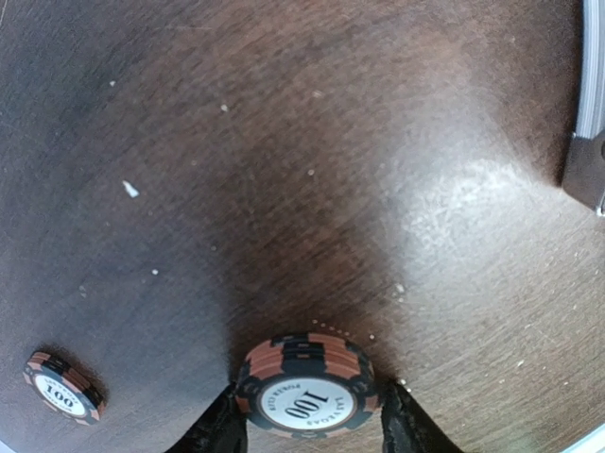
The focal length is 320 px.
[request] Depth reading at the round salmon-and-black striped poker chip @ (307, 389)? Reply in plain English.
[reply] The depth is 7.6 centimetres.
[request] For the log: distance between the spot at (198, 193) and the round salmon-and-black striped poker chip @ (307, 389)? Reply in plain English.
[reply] ~5.5 centimetres
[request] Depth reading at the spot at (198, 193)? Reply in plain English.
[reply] 6.4 centimetres from the camera.
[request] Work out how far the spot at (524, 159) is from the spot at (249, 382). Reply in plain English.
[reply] I get 8.8 centimetres.
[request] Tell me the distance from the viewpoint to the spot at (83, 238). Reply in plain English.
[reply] Roughly 6.8 centimetres.
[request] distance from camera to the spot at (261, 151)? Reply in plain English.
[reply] Estimated at 6.0 centimetres.
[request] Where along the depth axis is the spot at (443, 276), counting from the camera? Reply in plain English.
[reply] Estimated at 7.3 centimetres.
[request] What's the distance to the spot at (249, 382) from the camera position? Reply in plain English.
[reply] The depth is 7.7 centimetres.
